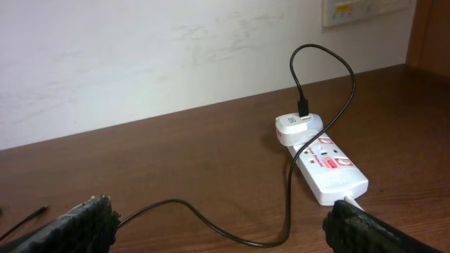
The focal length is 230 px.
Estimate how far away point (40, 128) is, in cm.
60.7
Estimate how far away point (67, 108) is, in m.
0.589
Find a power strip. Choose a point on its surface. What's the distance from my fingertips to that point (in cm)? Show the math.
Where the fingertips would meet: pixel (222, 209), depth ≈ 9.5 cm
Power strip: pixel (336, 180), depth ≈ 28.4 cm
Ahead = object depth - fingertip depth = 28.4 - 9.5 = 18.9 cm
Right of the fingertips ≈ 14.2 cm
Down from the fingertips ≈ 3.4 cm
Distance = √(ahead² + right² + down²) = √(18.9² + 14.2² + 3.4²) = 23.9 cm
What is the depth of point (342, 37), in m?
0.578
